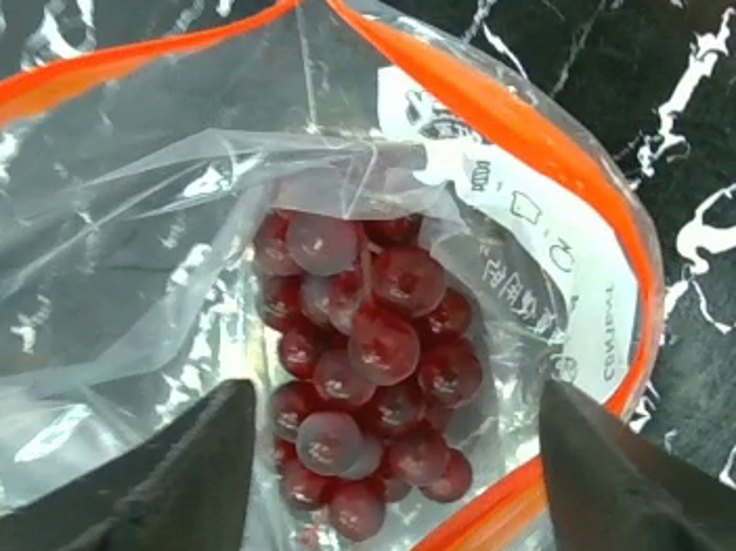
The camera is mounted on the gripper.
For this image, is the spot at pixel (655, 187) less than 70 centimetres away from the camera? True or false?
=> True.
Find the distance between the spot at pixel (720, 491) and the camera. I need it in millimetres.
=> About 91 millimetres from the camera.
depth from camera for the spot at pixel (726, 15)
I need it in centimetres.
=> 29.7 centimetres or so.
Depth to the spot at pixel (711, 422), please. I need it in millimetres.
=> It's roughly 301 millimetres from the lens.
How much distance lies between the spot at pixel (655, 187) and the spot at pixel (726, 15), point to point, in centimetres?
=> Somewhere around 6.7 centimetres.
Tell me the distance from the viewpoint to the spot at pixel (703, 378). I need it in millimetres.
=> The spot at pixel (703, 378) sits about 302 millimetres away.
